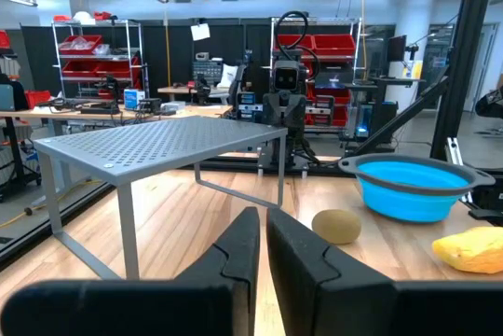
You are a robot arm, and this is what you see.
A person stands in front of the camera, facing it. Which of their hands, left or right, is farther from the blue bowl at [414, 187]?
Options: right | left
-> right
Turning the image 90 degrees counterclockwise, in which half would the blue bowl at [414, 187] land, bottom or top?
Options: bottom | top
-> top
